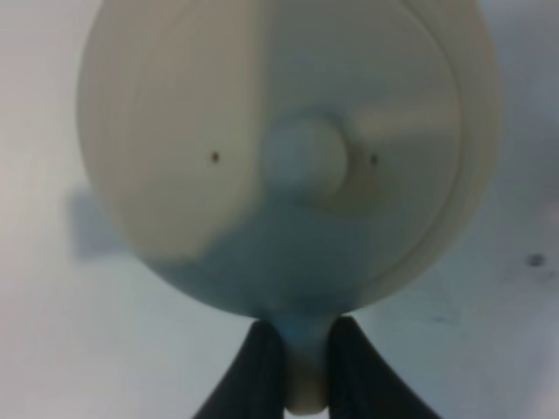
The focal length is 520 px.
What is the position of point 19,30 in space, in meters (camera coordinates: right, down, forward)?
(-0.077, -0.054, 0.158)

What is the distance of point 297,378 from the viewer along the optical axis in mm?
108

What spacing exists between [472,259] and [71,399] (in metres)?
0.156

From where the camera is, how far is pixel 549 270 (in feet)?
0.663

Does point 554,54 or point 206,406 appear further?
point 554,54

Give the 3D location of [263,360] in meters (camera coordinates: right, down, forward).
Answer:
(-0.003, 0.027, 0.096)

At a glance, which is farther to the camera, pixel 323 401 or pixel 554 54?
pixel 554 54

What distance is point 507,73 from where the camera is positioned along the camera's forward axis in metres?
0.182

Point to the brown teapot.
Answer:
(288, 156)

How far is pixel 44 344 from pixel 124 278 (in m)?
0.036

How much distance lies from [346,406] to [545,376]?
0.157 meters

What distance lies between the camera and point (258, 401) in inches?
3.30

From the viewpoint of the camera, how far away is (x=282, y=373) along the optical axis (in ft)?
0.360

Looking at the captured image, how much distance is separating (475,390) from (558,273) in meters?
0.055

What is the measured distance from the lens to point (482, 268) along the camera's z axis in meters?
0.200

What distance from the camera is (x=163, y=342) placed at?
0.631ft

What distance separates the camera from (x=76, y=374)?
19.0 cm

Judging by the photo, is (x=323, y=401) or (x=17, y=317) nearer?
(x=323, y=401)
